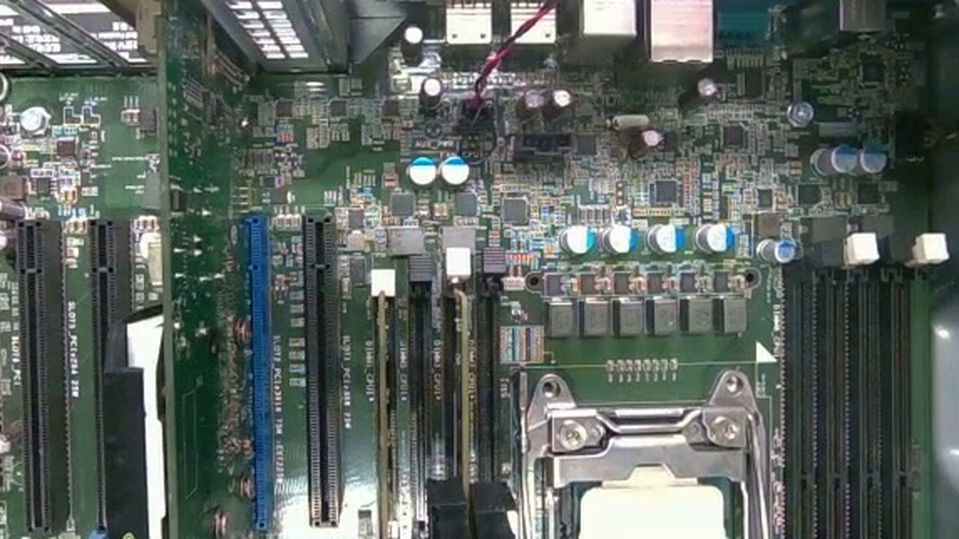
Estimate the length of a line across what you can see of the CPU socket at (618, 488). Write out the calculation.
Physical size ≈ 7.7 cm
Opposite edges: (520, 490), (770, 486)
Size in pixels = √((770 - 520)² + (490 - 486)²) = 250 px
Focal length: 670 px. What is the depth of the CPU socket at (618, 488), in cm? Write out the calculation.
Depth = focal length · physical size / size in pixels = 670 · 7.7 / 250 = 20.6 cm
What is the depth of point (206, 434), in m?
0.145
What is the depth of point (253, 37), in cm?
16.4
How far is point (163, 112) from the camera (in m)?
0.126
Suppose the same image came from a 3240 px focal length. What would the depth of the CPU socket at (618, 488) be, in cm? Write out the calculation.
Depth = focal length · physical size / size in pixels = 3240 · 7.7 / 250 = 99.8 cm
